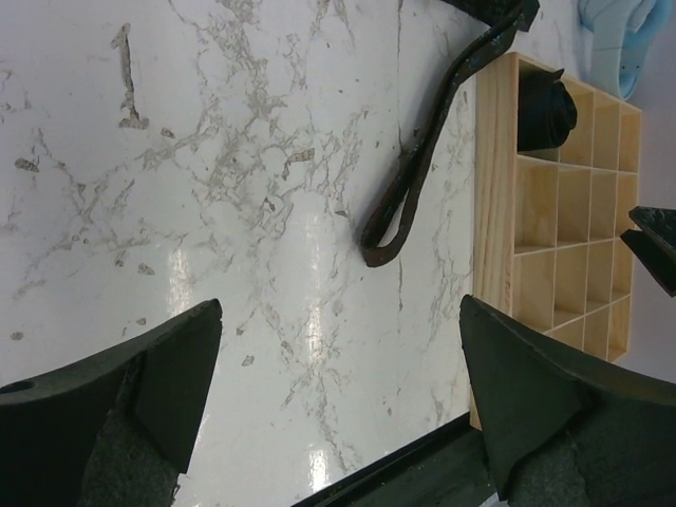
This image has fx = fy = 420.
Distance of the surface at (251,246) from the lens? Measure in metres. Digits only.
0.31
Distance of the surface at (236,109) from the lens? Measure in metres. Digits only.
0.30
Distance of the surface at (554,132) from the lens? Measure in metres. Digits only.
0.47
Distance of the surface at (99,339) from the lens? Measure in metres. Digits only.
0.25
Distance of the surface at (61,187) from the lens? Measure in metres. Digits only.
0.23
